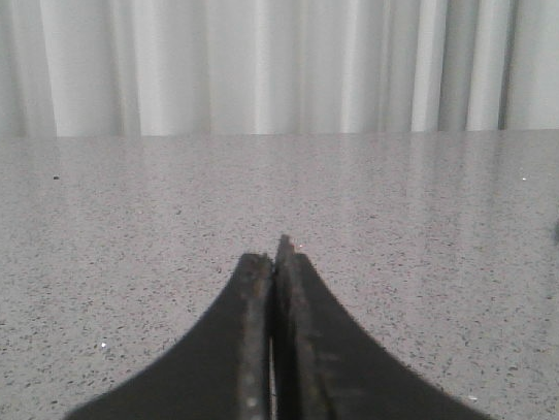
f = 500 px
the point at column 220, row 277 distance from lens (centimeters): 35.5
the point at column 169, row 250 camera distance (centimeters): 39.5
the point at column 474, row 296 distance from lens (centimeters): 32.9
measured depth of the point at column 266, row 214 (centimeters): 45.9
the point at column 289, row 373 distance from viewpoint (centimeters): 8.6
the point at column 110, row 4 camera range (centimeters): 71.8
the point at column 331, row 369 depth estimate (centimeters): 7.3
